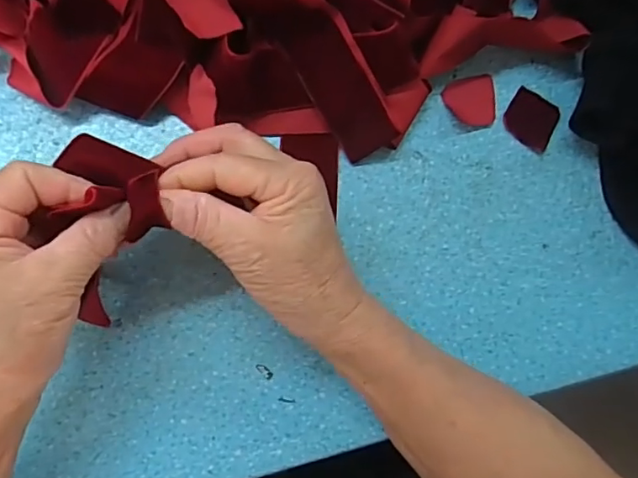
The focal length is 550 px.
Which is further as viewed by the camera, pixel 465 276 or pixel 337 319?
pixel 465 276

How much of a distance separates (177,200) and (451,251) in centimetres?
17.6

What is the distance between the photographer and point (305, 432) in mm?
326

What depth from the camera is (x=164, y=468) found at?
318mm

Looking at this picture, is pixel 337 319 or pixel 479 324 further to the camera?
pixel 479 324

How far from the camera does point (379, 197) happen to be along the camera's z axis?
0.35m

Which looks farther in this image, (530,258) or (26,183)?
(530,258)

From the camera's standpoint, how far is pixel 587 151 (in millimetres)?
363

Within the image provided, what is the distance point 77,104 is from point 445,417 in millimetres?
284

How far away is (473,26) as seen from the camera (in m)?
0.32

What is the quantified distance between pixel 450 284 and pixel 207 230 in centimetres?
16.2

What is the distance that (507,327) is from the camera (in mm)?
344

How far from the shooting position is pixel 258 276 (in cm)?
26.2

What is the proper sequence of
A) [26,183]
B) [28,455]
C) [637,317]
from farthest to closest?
1. [637,317]
2. [28,455]
3. [26,183]

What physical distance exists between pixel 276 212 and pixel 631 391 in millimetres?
1157

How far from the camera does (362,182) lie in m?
0.35

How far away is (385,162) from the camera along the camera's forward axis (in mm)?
354

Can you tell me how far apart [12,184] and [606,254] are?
1.115ft

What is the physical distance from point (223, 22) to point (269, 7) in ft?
0.09

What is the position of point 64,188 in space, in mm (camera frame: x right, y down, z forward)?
(-118, -23, 256)

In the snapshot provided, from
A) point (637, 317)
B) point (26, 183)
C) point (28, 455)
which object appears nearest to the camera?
point (26, 183)

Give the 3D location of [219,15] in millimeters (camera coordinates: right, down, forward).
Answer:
(-55, -125, 308)

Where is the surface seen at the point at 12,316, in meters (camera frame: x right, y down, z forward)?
(-0.128, 0.032, 0.231)
